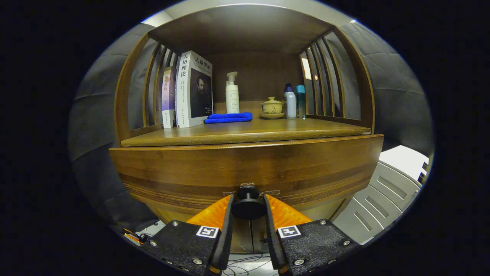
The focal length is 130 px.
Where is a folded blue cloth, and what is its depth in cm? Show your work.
Location: (228, 117)
Edge pixels: (206, 119), (252, 116)
Span in pixels = √((252 - 206)² + (119 - 116)²) = 46 px
Real span ≈ 13.9 cm
Depth = focal length × real span / span in pixels = 130 × 13.9 / 46 = 39.3 cm
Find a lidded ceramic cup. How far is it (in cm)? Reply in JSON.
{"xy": [272, 106], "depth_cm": 38.2}
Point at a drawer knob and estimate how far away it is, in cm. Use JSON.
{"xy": [248, 205], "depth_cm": 11.3}
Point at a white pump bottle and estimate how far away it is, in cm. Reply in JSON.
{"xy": [232, 94], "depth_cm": 38.1}
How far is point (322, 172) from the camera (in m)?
0.153
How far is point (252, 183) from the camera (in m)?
0.150
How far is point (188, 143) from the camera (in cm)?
15.9
